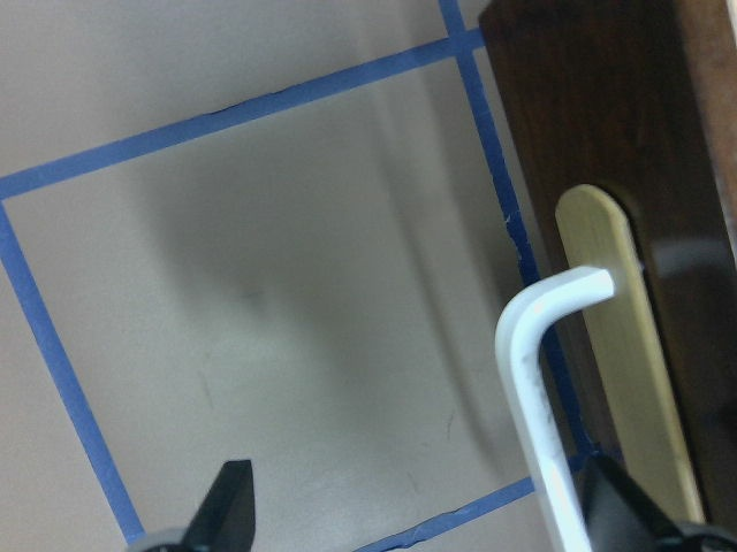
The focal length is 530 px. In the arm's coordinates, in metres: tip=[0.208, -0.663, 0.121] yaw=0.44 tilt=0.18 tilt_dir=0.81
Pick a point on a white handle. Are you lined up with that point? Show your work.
White handle: pixel (579, 288)
Where the gripper would land: (357, 376)
Gap right in the image ~ 0.056 m
Gap up in the image ~ 0.052 m
Image right, in the arm's axes = (cos(yaw), sin(yaw)) = (cos(0.44), sin(0.44)) = (0.905, 0.426)
Image up, in the arm's axes = (-sin(yaw), cos(yaw)) = (-0.426, 0.905)
Move = gap right * image right + gap up * image up = 0.056 * (0.905, 0.426) + 0.052 * (-0.426, 0.905) = (0.029, 0.071) m
Target = tip + move = (0.208, -0.663) + (0.029, 0.071) = (0.237, -0.592) m
Length of the move = sqrt(0.029**2 + 0.071**2) = 0.077 m
Lined up (within 0.02 m)? 0.077 >= 0.02, so no
